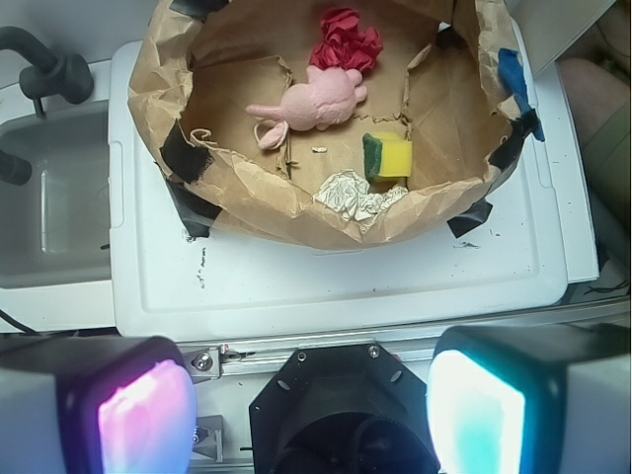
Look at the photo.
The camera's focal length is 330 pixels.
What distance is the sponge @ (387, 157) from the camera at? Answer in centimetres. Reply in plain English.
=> About 23.4 cm.
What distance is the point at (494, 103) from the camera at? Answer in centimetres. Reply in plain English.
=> About 19.9 cm.
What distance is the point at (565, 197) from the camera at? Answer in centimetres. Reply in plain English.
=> About 28.7 cm.
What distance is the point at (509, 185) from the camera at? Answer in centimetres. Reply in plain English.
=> About 28.9 cm.
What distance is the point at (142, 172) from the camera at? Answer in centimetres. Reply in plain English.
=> About 29.6 cm.
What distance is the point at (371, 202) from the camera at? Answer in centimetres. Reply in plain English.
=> About 24.3 cm.
